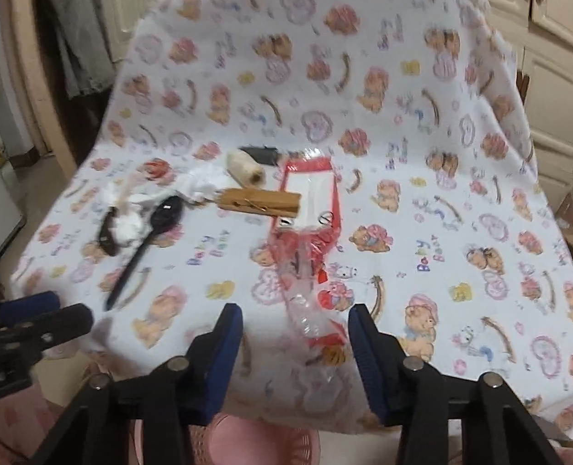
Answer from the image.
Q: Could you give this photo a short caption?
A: Small items scattered on a teddy-bear tablecloth
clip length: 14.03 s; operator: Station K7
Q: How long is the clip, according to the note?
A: 14.03 s
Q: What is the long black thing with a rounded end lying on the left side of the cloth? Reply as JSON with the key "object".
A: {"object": "spoon"}
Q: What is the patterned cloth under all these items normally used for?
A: It is normally used to cover and protect a table.
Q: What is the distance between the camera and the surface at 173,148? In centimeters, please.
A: ~31.8 centimeters
